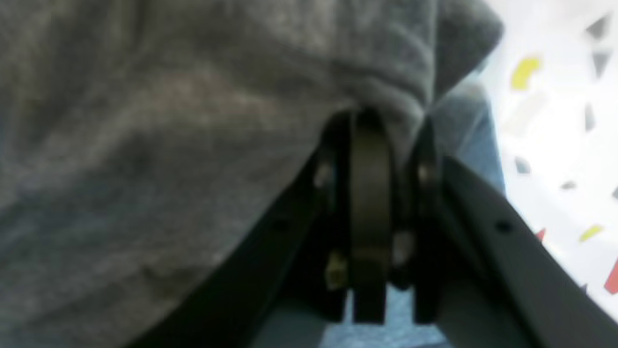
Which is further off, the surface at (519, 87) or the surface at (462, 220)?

the surface at (519, 87)

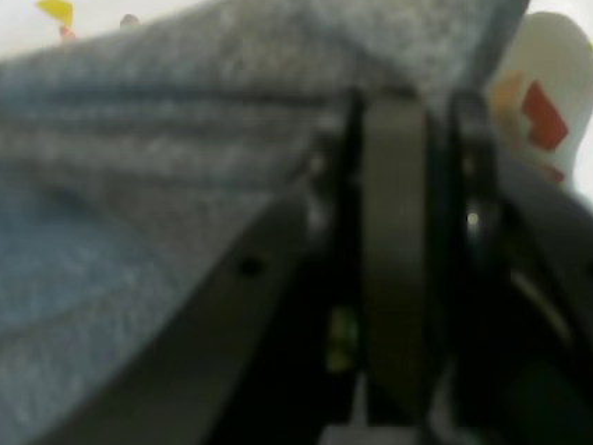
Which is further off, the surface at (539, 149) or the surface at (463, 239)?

the surface at (539, 149)

